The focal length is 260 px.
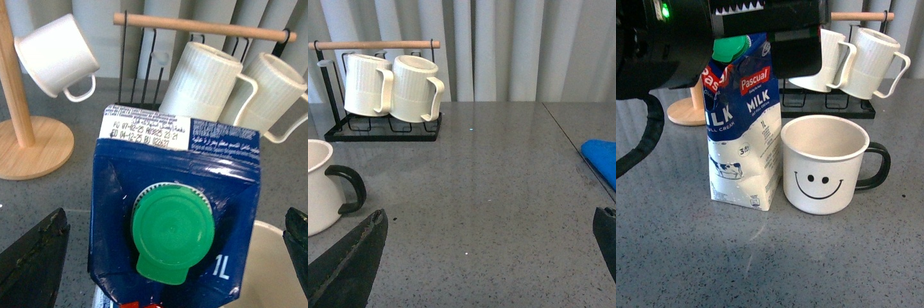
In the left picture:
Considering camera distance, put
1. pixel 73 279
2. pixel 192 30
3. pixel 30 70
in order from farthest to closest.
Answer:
pixel 192 30 → pixel 30 70 → pixel 73 279

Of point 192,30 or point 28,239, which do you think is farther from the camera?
point 192,30

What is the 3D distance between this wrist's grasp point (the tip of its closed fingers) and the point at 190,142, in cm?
2.8

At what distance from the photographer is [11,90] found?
0.290 meters

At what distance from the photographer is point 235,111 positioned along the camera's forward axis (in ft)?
1.100

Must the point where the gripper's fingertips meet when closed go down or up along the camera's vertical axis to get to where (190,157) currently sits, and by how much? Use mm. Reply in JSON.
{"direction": "up", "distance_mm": 22}

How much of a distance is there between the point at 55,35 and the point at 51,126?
0.156 m

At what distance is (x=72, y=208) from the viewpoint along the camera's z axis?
11.77 inches

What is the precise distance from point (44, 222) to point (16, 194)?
254 millimetres

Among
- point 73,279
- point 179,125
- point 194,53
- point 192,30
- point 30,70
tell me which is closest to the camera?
point 179,125

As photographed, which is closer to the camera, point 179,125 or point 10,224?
point 179,125

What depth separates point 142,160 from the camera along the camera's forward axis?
0.094 meters

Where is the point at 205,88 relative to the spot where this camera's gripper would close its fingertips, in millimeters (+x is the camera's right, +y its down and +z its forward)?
(54, -101, 204)

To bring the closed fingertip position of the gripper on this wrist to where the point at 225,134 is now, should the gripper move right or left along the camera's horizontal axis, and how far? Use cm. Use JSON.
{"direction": "right", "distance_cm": 2.3}

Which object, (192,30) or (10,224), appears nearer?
(10,224)

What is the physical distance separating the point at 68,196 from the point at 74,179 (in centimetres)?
3.0

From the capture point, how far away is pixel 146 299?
9.6cm

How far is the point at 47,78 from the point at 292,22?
0.531m

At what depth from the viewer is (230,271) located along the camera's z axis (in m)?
0.095

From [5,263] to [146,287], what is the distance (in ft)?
0.168

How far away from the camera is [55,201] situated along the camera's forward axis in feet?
0.992

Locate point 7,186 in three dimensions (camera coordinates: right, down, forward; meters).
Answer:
(-0.180, 0.041, 0.308)

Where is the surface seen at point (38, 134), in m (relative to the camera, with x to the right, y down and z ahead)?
(-0.167, -0.029, 0.368)

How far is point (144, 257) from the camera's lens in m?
0.087

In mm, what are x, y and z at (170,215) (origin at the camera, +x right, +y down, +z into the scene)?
(6, 21, 87)

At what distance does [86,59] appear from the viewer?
28.0 cm

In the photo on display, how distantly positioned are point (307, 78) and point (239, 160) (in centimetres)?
67.1
